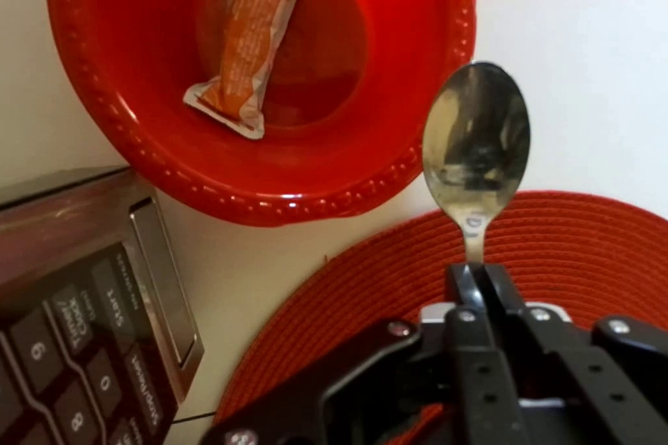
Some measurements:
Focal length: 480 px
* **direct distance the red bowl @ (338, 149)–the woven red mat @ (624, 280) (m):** 0.183
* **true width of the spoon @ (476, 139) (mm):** 37
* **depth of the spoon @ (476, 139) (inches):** 6.5
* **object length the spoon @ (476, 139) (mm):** 54
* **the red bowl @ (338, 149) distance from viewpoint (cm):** 21.6
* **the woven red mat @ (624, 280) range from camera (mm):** 278
